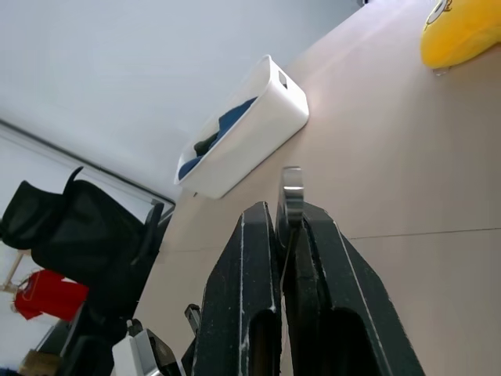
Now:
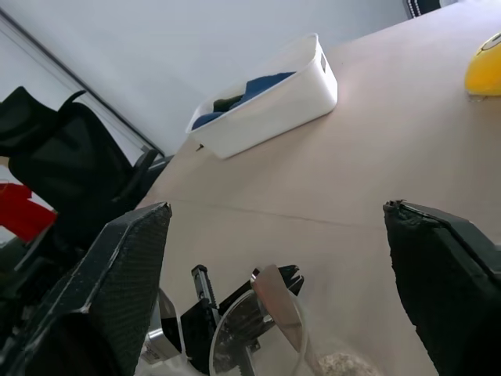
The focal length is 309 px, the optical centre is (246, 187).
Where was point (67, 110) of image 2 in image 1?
[71, 190]
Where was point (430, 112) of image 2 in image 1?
[399, 98]
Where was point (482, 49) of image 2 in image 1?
[428, 23]
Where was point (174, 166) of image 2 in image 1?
[177, 217]
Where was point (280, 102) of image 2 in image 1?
[252, 130]
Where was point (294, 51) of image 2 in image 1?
[254, 76]
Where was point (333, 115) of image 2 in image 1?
[308, 127]
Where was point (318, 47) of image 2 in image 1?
[272, 66]
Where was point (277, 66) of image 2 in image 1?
[243, 95]
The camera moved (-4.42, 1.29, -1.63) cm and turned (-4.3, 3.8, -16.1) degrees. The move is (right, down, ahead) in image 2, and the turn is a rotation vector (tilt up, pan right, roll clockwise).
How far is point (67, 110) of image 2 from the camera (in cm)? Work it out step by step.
Same point in image 1: (71, 190)
Lens distortion: small
With the camera's turn undone = (71, 190) rotated by (4.3, -3.8, 16.1) degrees = (51, 113)
Disparity in x = 51 - 67 = -16 px
Pixels from centre = 51 - 246 = -195 px
Depth = (focal length · move right - pixels from centre · move ahead) / disparity = (309 · (-4.42) - (-195) · (-1.63)) / (-16) = (-1365.78 - 317.85) / (-16) = -1683.63 / (-16) = 105.2 cm
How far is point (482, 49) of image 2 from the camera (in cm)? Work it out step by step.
Same point in image 1: (428, 23)
Lens distortion: small
With the camera's turn undone = (428, 23) rotated by (4.3, -3.8, 16.1) degrees = (448, 55)
Disparity in x = 448 - 482 = -34 px
Pixels from centre = 448 - 246 = 202 px
Depth = (focal length · move right - pixels from centre · move ahead) / disparity = (309 · (-4.42) - 202 · (-1.63)) / (-34) = (-1365.78 - (-329.26)) / (-34) = -1036.52 / (-34) = 30.5 cm
